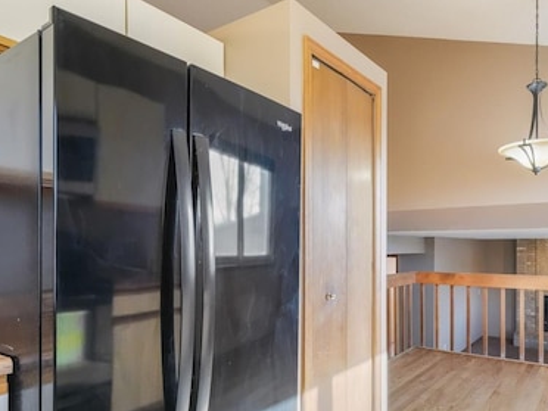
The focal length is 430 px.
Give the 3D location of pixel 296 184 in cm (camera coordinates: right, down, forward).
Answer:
(10, -8, 168)

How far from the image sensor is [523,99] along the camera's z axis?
152 inches

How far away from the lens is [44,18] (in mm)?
1584

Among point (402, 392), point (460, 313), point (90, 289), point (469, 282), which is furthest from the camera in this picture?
point (460, 313)

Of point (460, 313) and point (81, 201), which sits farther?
point (460, 313)

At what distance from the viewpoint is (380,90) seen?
2.49 meters

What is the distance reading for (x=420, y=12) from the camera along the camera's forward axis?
11.0ft

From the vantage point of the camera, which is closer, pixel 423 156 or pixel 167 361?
pixel 167 361

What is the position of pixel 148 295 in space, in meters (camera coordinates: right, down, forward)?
(-0.30, 0.23, 1.13)

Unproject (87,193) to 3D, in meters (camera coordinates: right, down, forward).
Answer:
(-0.40, -0.02, 1.05)

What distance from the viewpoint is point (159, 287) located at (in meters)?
1.15

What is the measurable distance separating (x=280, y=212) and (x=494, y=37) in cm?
311

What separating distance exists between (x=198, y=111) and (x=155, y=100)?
0.14 meters

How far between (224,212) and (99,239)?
0.38 m

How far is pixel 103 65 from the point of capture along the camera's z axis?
43.3 inches

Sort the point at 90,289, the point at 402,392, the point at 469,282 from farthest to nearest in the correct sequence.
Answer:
the point at 469,282 > the point at 402,392 > the point at 90,289

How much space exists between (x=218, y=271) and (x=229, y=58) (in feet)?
3.79

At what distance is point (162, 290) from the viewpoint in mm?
1153

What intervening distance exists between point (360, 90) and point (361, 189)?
1.72 feet

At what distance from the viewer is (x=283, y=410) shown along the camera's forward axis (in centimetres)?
155

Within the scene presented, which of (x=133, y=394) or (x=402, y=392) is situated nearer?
(x=133, y=394)

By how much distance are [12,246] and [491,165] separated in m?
4.11

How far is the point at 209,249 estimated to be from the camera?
1.22m
